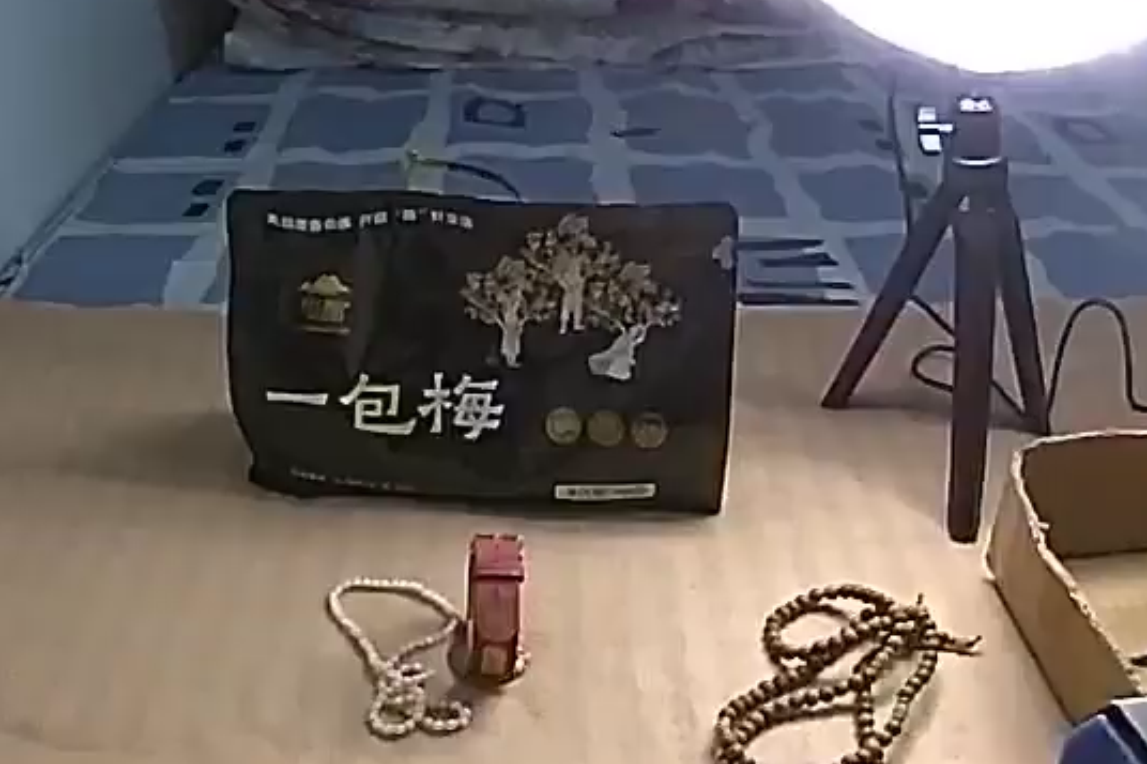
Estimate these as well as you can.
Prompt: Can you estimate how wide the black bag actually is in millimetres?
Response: 142

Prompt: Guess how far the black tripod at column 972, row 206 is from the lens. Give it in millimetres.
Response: 594

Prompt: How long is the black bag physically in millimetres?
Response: 234

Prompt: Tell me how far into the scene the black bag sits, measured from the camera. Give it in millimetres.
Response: 609

